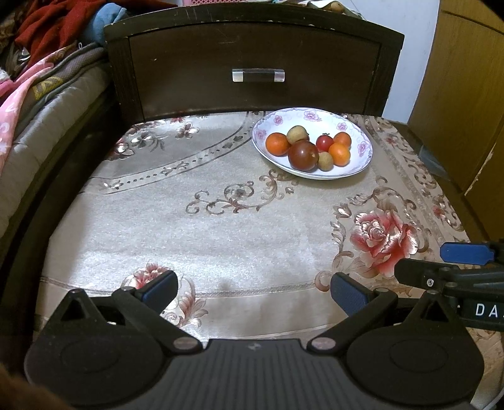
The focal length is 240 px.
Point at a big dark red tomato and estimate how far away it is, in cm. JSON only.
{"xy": [303, 155], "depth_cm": 29.2}
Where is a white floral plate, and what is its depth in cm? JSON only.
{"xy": [362, 148], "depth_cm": 32.8}
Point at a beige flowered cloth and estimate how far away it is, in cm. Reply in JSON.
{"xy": [220, 227], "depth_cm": 27.0}
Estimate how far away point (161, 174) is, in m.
0.322
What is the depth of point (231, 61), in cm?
33.9
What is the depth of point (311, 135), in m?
0.373
